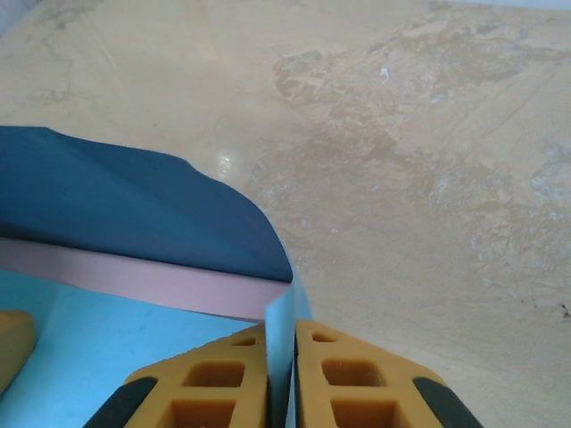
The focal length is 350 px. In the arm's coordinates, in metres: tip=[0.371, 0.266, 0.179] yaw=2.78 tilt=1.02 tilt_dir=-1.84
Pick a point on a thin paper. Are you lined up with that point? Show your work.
Thin paper: at (135, 206)
Going straight down, the gripper lands at: (285, 338)
Error right in the picture ≈ -0.044 m
Error up in the picture ≈ 0.036 m
Picture right, in the arm's axes = (cos(yaw), sin(yaw)) = (cos(2.78), sin(2.78)) = (-0.935, 0.354)
Picture up, in the arm's axes = (-sin(yaw), cos(yaw)) = (-0.354, -0.935)
Move = error right × picture right + error up × picture up = -0.044 × (-0.935, 0.354) + 0.036 × (-0.354, -0.935) = (0.028, -0.049) m
Target = tip + move = (0.371, 0.266) + (0.028, -0.049) = (0.399, 0.217) m
Distance to move = √(0.028² + (-0.049)²) = 0.056 m
Lined up (within 0.02 m)? 0.056 ≥ 0.02, so no
